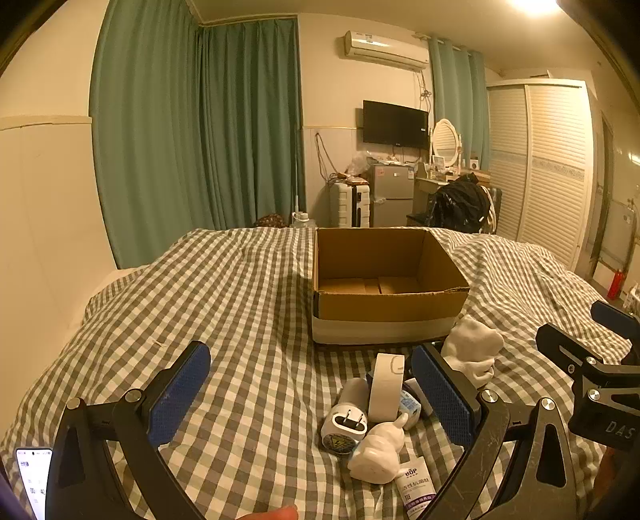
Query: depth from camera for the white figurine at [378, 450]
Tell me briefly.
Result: I'd say 16.3 centimeters.
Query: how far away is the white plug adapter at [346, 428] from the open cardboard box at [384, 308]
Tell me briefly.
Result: approx 15.5 centimeters
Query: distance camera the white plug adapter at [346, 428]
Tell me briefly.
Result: 19.5 centimeters, roughly.
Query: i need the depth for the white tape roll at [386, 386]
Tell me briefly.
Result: Roughly 22.0 centimeters.
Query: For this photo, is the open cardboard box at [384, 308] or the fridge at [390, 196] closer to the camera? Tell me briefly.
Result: The open cardboard box, by the look of it.
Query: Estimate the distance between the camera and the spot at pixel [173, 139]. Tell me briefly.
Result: Its depth is about 124.8 centimeters.
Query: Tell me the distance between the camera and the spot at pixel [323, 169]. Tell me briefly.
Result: About 220.3 centimeters from the camera.
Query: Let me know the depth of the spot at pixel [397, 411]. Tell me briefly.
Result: Its depth is about 21.1 centimeters.
